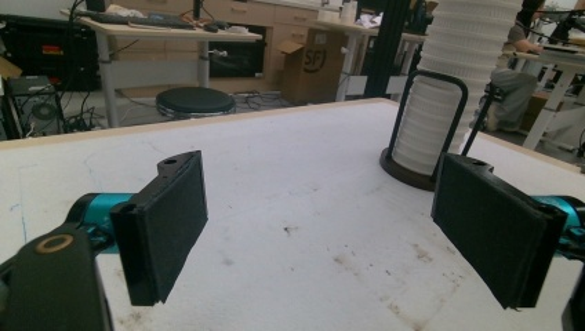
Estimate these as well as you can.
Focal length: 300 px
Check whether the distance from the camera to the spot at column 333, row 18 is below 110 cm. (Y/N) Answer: N.
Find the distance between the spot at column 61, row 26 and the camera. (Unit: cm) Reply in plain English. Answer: From the lens, the spot at column 61, row 26 is about 216.5 cm away.
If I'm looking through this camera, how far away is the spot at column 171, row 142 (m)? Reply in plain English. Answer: In camera coordinates, the spot at column 171, row 142 has a depth of 0.374 m.
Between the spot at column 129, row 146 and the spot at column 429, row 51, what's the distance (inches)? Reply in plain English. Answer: From the spot at column 129, row 146 to the spot at column 429, row 51 it is 14.2 in.
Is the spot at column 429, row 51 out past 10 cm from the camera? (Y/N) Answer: Y.
